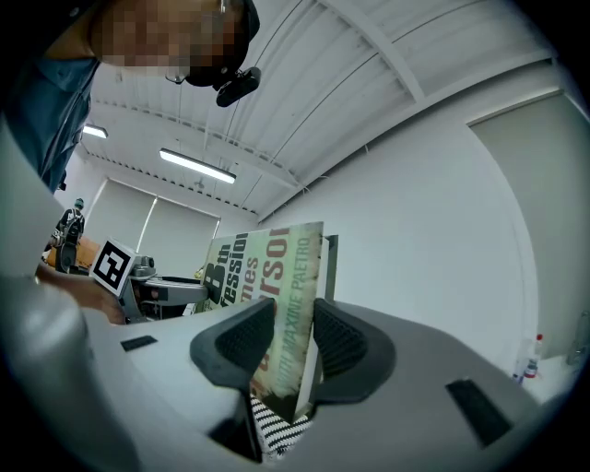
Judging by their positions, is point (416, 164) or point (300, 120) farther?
point (300, 120)

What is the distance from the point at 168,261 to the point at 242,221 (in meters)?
2.032

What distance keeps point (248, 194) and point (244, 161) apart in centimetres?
114.1

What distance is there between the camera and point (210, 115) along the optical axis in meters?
1.187

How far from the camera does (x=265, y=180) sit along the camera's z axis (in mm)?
2315

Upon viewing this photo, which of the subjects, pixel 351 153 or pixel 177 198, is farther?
pixel 177 198

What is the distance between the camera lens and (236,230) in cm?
337.0

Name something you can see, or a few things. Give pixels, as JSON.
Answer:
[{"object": "book", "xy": [277, 277]}]

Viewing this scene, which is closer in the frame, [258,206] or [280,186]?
[280,186]

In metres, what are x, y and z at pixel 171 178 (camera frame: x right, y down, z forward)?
(-2.777, -1.212, 2.341)

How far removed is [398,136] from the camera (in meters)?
1.004

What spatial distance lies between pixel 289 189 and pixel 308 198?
440mm

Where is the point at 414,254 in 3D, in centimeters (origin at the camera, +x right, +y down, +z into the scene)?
(77.8, 14.5, 75.2)

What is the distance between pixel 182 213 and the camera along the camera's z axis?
2.749m

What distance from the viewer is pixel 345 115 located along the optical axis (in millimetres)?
1133

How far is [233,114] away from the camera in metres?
1.207

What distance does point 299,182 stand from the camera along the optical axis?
2.004 meters

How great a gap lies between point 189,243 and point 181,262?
0.465 metres
